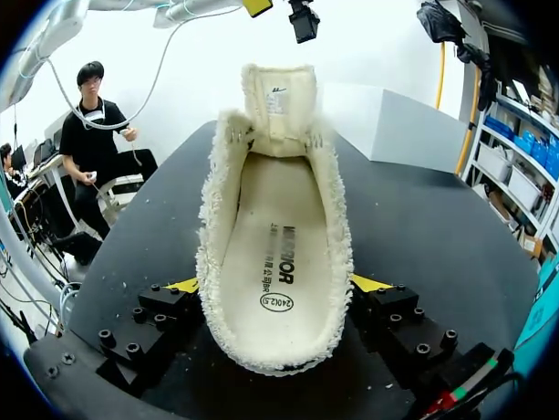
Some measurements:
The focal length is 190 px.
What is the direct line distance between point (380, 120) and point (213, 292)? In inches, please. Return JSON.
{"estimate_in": 13.7}
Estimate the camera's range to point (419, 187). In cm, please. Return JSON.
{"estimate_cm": 25.8}
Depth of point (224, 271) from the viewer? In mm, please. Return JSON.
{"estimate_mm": 96}
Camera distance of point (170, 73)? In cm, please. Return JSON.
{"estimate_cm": 95.5}
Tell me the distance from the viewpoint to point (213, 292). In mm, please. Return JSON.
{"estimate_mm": 76}
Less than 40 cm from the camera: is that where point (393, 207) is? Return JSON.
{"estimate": true}
